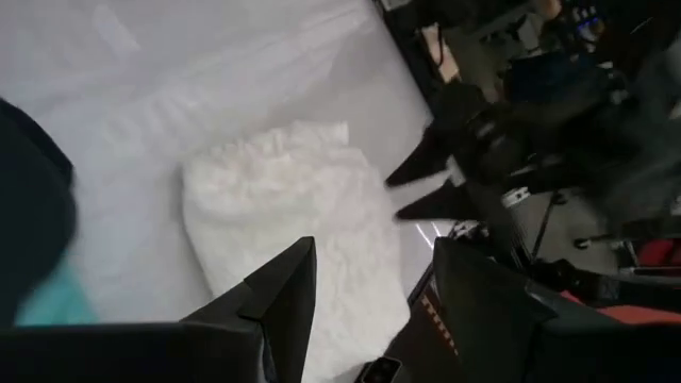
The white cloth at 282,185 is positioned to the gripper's left.
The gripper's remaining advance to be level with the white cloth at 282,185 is 30.8 cm.
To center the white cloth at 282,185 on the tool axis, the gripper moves 8.7 cm to the left and 7.9 cm down.
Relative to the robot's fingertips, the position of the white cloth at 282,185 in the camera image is higher.
